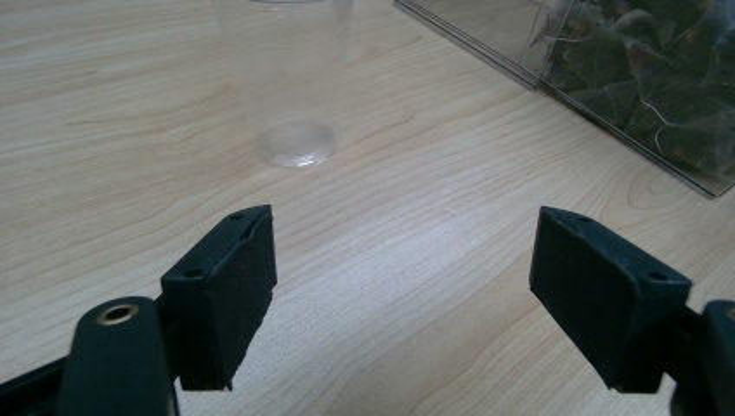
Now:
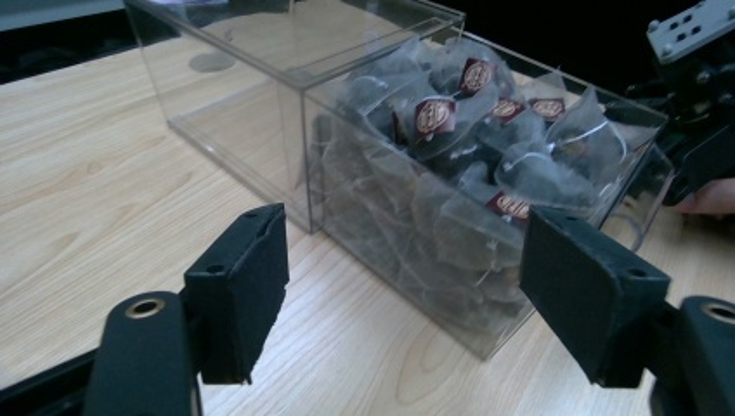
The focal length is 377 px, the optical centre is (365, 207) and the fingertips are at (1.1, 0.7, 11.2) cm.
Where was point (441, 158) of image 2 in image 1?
out of view
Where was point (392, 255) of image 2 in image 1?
[632, 97]
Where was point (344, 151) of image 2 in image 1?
out of view
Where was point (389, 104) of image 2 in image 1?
out of view
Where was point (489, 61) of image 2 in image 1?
out of view
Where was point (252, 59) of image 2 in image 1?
out of view
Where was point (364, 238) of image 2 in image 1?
[601, 85]
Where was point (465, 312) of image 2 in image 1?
[706, 147]
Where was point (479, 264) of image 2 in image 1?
out of view
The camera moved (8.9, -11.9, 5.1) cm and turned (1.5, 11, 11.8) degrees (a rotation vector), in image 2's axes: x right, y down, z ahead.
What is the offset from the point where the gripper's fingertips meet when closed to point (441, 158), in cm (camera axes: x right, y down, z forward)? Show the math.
In image 1: out of view, so can't triangulate
Depth by eye ≈ 16.2 cm
Right of the camera = (x − centre x) × depth ÷ focal length = (441 − 365) × 16.2 ÷ 377 = 3.3 cm
Down from the camera = (y − centre y) × depth ÷ focal length = (158 − 207) × 16.2 ÷ 377 = -2.1 cm
Offset = (right, down, depth) − fingertips = (3.3, -2.1, 16.2) − (1.1, 0.7, 11.2) = (2.2, -2.8, 5.0) cm
Between the fingers? no
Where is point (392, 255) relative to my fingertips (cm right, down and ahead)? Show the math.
In image 1: (632, 97)
Lens distortion: small
With the camera's turn undone = (632, 97) rotated by (-1.5, -11, -11.8) degrees = (511, 78)
Disparity in y = 78 − 255 = -177 px
Pixels from centre = 78 − 207 = -129 px
Depth = (focal length × move down − pixels from centre × move ahead) ÷ disparity = (377 × (-11.9) − (-129) × 5.1) ÷ (-177) = (-4486.3 − (-657.9)) ÷ (-177) = -3828.4 ÷ (-177) = 21.6 cm
Right of the camera = (x − centre x) × depth ÷ focal length = (392 − 365) × 21.6 ÷ 377 = 1.5 cm
Down from the camera = (y − centre y) × depth ÷ focal length = (255 − 207) × 21.6 ÷ 377 = 2.8 cm
Offset = (right, down, depth) − fingertips = (1.5, 2.8, 21.6) − (1.1, 0.7, 11.2) = (0.4, 2.1, 10.4) cm
Between the fingers? no
